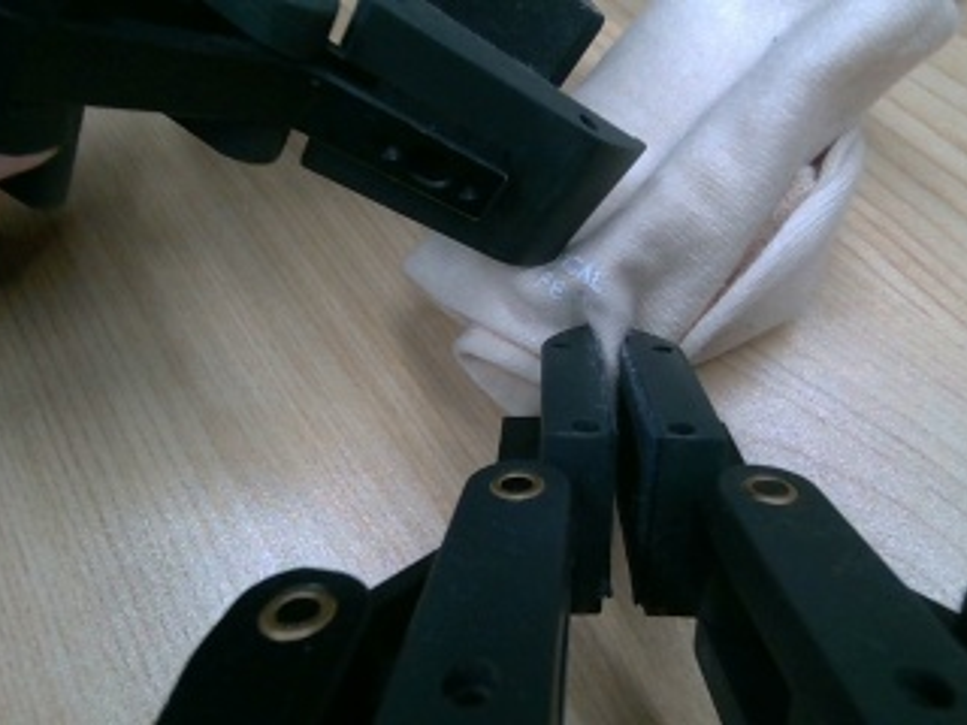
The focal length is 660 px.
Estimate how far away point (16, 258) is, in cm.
14.3
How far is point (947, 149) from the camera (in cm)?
13.6
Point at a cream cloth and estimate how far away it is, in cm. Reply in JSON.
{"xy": [741, 83], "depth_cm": 9.1}
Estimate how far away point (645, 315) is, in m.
0.095
